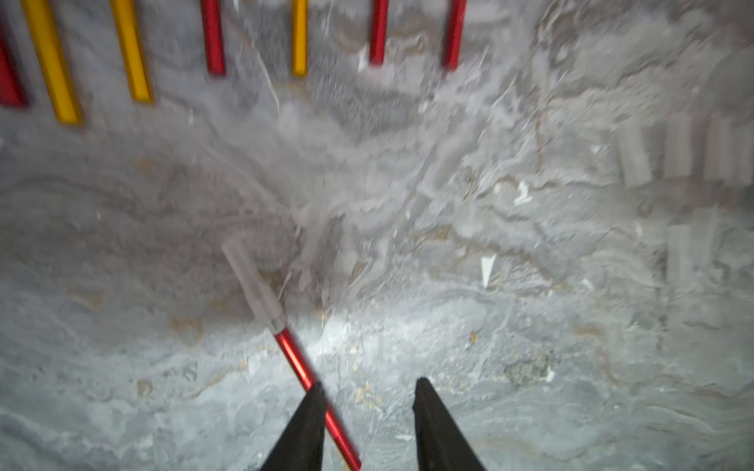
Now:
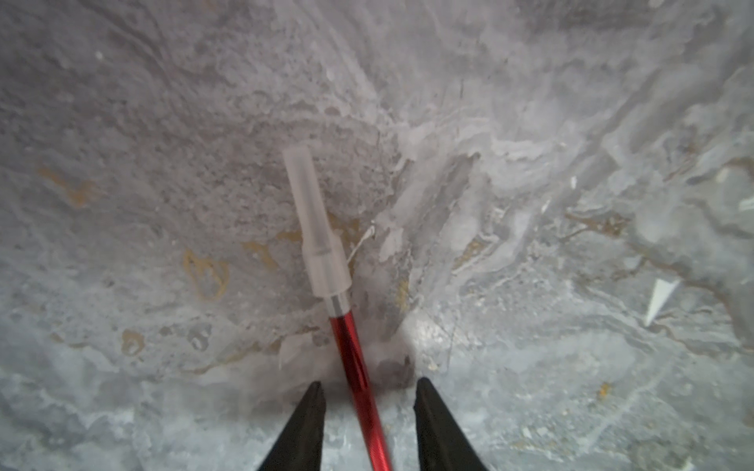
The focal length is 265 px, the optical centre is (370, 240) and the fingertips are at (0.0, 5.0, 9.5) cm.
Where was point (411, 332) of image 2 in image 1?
[333, 332]
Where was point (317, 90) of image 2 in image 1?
[236, 202]
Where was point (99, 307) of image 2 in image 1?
[118, 369]
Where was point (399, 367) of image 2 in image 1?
[331, 357]
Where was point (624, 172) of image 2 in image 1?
[437, 201]
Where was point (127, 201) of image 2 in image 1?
[128, 296]
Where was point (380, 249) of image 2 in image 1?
[298, 284]
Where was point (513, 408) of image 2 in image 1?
[416, 364]
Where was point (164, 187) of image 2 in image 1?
[150, 281]
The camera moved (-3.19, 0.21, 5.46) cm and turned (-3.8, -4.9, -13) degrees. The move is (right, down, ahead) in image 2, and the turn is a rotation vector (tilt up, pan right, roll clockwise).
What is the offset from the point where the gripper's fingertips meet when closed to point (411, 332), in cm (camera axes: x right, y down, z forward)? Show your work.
In image 1: (333, 332)
Lens distortion: small
Corrected for the turn = (333, 332) rotated by (3.8, 4.9, 13) degrees = (339, 304)
Disparity in x = 339 - 411 = -72 px
Pixels from centre = 339 - 370 = -31 px
Depth = (focal length * move right - pixels from centre * move ahead) / disparity = (265 * (-3.19) - (-31) * 5.46) / (-72) = (-845.35 - (-169.26)) / (-72) = -676.09 / (-72) = 9.4 cm
Right of the camera: about 1.5 cm
Down from the camera: about 3.1 cm
Offset = (right, down, depth) - fingertips = (1.5, 3.1, 9.4) - (0.0, 5.0, 9.5) = (1.5, -1.9, -0.1) cm
Is that point where the fingertips would close? no
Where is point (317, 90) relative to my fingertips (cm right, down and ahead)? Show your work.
In image 1: (236, 202)
Lens distortion: small
Corrected for the turn = (236, 202) rotated by (3.8, 4.9, 13) degrees = (275, 160)
Disparity in y = 160 - 90 = 70 px
Pixels from centre = 160 - 240 = -80 px
Depth = (focal length * move down - pixels from centre * move ahead) / disparity = (265 * 0.21 - (-80) * 5.46) / 70 = (55.65 - (-436.8)) / 70 = 492.45 / 70 = 7.0 cm
Right of the camera: about -1.4 cm
Down from the camera: about -3.8 cm
Offset = (right, down, depth) - fingertips = (-1.4, -3.8, 7.0) - (0.0, 5.0, 9.5) = (-1.4, -8.8, -2.5) cm
Is that point where the fingertips would close? no
